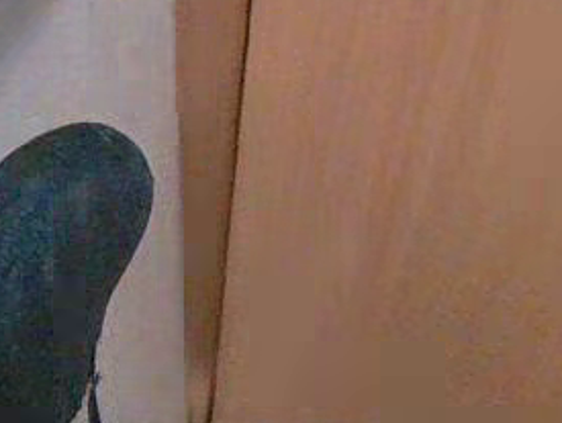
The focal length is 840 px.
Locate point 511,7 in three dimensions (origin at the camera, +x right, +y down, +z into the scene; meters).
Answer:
(0.121, -0.107, 0.420)

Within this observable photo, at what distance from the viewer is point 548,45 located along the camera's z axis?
1.416 feet

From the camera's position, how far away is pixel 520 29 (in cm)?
42.8

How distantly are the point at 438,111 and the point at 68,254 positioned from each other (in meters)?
0.42

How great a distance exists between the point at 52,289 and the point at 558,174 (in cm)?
46.2

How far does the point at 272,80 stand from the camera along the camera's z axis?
49.5 cm

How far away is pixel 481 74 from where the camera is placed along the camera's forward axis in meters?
0.46

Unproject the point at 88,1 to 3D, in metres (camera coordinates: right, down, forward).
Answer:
(-0.076, -0.083, 0.324)

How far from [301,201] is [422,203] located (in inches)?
3.23

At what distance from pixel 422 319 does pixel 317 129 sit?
19.7cm

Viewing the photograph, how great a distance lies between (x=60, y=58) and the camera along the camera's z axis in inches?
12.11

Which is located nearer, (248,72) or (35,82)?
(35,82)

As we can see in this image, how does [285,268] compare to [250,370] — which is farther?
[250,370]

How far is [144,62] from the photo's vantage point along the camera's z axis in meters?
0.42

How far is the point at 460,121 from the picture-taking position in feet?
1.59

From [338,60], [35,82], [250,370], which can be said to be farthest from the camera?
[250,370]

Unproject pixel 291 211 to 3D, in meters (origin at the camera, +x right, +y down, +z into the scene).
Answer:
(0.007, -0.001, 0.577)

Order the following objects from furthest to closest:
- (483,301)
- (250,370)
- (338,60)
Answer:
(250,370) → (483,301) → (338,60)

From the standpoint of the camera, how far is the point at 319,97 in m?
0.50

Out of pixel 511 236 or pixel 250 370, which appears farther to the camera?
pixel 250 370

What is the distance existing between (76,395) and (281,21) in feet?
1.30

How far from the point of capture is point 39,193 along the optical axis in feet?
0.26

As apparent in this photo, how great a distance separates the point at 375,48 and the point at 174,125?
0.14 m
